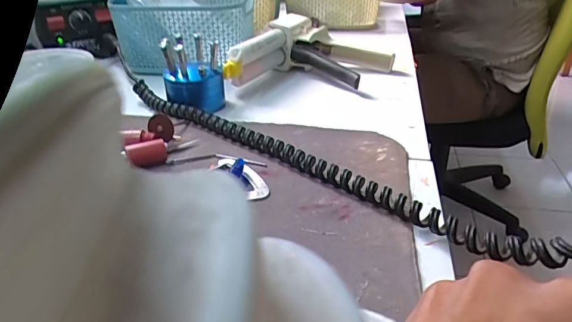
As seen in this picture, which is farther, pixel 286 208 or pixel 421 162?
pixel 421 162

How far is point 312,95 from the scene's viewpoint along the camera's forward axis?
539 millimetres

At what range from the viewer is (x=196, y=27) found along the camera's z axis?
0.51 m

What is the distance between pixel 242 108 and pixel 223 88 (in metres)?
0.03

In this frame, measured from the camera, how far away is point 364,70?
0.56 meters

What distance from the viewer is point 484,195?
1582 mm

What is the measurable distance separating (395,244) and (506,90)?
42.17 inches

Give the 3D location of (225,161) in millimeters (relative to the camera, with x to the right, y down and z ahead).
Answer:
(-46, 0, 344)

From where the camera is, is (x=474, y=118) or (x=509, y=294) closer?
(x=509, y=294)

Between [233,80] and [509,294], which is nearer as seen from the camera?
[509,294]

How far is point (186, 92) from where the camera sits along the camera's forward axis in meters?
0.44

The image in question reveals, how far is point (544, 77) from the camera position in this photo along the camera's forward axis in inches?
42.43

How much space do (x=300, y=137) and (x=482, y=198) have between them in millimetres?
1344

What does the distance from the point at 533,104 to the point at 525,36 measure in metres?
0.17

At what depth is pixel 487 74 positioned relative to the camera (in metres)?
1.17

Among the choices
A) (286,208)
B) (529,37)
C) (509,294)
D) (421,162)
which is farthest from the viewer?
(529,37)

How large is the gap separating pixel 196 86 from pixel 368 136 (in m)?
0.18

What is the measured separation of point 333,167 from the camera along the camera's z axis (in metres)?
0.32

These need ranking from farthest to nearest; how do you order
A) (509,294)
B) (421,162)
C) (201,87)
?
(201,87)
(421,162)
(509,294)

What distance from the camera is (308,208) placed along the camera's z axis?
0.30 metres

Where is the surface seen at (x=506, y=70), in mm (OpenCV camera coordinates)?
(561, -230, 1144)

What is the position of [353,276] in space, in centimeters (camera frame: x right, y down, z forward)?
(3.6, 6.2, 23.9)

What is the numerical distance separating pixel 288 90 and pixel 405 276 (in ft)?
1.16
